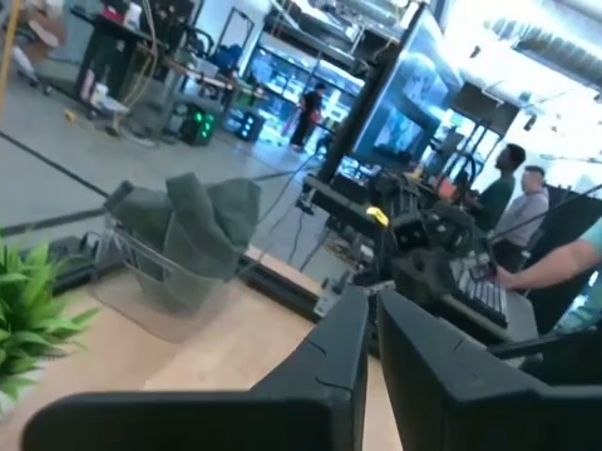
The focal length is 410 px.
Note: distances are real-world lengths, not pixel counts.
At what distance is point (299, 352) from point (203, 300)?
0.501 metres

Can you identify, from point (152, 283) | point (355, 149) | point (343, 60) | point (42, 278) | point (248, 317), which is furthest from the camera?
point (343, 60)

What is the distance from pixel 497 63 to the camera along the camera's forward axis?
4.429 meters

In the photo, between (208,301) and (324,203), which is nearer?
(208,301)

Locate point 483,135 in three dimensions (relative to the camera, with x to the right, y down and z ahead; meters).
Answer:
(2.082, -1.024, 4.495)

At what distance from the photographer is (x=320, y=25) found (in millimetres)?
4803

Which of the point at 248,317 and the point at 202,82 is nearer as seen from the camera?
the point at 248,317

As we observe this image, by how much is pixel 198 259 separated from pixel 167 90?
430.6 cm

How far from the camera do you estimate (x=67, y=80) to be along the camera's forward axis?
4.218 metres

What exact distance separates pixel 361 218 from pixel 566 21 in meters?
4.004

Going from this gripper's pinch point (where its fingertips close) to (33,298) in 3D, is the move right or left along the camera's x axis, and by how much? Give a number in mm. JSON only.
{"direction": "left", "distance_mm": 205}

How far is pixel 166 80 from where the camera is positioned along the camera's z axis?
172.62 inches

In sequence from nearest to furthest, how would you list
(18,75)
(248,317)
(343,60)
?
(248,317)
(18,75)
(343,60)

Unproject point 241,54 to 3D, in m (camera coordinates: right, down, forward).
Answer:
(-0.683, -1.984, 4.770)

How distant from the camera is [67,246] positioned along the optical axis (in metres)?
0.573

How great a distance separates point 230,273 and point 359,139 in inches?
26.35

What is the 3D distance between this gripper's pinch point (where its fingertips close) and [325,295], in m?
0.706

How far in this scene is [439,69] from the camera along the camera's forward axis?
1306 mm

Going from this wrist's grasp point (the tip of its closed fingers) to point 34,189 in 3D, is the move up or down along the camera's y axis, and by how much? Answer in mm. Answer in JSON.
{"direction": "up", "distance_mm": 225}

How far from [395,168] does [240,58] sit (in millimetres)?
3875

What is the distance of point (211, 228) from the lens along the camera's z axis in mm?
569

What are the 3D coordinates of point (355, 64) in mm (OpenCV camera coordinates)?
(659, -1932, 4843)

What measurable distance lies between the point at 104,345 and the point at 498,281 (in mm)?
1331

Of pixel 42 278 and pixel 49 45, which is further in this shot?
pixel 49 45

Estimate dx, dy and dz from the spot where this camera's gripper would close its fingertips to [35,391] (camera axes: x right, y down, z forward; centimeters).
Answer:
(-25.6, 12.9, 26.9)

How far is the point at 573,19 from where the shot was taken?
371.3cm

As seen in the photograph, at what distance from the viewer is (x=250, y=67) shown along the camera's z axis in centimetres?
480.9
